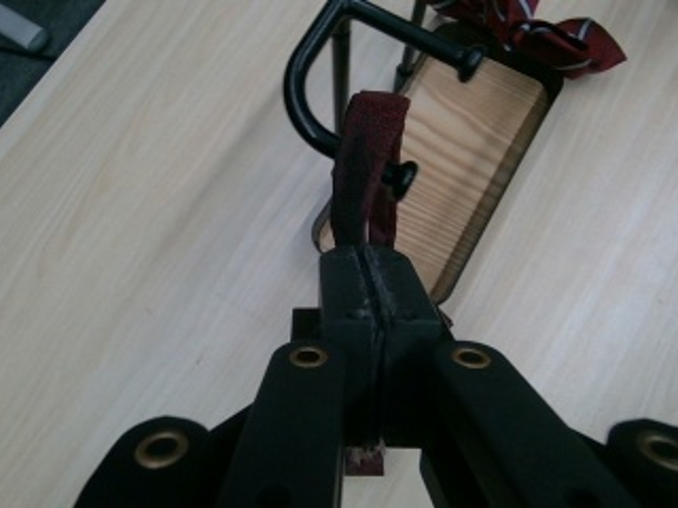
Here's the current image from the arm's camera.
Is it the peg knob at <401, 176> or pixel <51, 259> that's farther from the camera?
Pixel <51, 259>, it's more distant.
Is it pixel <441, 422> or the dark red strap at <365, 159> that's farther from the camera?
The dark red strap at <365, 159>, it's more distant.
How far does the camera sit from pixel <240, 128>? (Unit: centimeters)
About 35.9 cm from the camera.
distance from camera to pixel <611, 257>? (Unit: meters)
Somewhere near 0.322 m.
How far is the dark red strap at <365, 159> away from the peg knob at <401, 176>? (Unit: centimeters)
I'd say 1.6 cm.
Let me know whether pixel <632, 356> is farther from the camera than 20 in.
no
